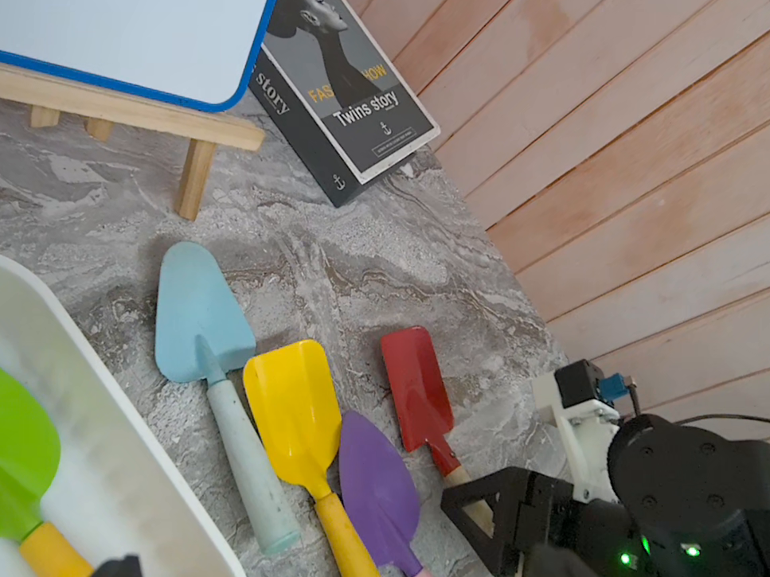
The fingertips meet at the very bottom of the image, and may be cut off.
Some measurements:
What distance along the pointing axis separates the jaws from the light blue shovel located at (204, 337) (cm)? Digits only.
24.5
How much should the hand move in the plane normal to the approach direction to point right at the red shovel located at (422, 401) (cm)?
right 7.2, then down 20.7
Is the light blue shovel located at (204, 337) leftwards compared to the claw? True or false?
True.
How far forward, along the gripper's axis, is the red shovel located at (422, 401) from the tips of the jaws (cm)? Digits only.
29.3
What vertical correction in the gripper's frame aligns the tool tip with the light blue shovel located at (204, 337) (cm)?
down 11.5
